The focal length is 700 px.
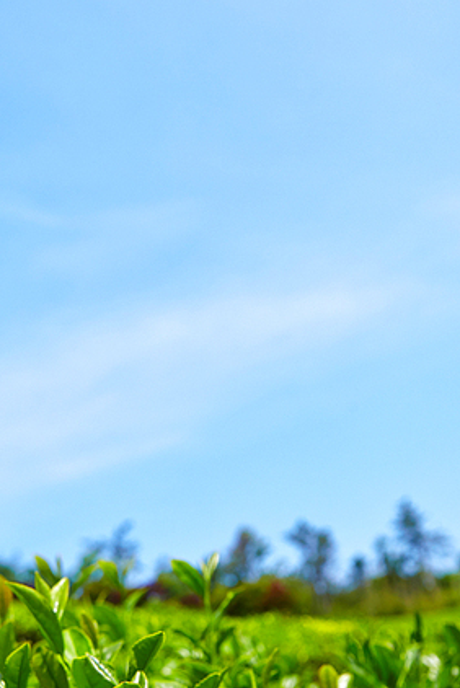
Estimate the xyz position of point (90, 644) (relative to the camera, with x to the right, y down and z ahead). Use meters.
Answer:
(-0.29, 0.64, 1.42)

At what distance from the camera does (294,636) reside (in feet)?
14.2

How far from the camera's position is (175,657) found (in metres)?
2.05

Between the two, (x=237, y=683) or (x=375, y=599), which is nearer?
(x=237, y=683)

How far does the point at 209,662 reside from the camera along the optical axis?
70.7 inches

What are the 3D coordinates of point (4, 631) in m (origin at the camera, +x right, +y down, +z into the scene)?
(-0.48, 0.62, 1.41)

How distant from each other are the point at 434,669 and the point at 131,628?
3.34 feet

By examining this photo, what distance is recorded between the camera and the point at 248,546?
62.9 m

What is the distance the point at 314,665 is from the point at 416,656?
1.18 m

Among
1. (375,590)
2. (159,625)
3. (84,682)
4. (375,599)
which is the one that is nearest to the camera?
(84,682)

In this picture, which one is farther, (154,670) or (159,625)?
(159,625)

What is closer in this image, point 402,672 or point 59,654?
point 59,654

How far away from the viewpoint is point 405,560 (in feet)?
243

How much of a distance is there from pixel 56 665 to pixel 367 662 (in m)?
1.20

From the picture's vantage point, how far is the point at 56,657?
1.29 meters

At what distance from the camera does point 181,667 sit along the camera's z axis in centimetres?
182

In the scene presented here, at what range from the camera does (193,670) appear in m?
1.67

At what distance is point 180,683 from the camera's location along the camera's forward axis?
1465 mm

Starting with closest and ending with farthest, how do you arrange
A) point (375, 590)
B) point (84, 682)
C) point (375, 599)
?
point (84, 682)
point (375, 599)
point (375, 590)

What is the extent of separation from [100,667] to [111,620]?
2.07ft

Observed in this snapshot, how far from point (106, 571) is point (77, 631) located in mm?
334

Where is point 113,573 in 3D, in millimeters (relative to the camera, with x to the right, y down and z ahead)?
(-311, 620, 1798)

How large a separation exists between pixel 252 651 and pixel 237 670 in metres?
0.33
